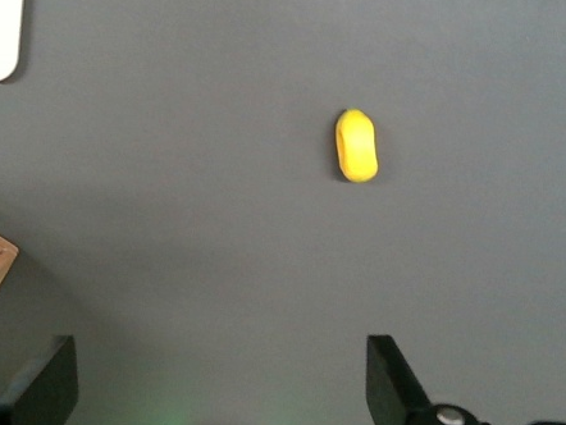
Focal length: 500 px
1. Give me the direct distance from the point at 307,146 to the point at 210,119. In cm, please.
It's about 12.3cm.
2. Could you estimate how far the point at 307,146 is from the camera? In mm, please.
Roughly 603mm from the viewpoint.
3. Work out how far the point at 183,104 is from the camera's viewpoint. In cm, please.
That's 57.9cm.
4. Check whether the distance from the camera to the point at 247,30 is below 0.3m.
no
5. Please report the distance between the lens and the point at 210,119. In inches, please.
Its depth is about 23.1in.
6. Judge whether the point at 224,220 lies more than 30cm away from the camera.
yes
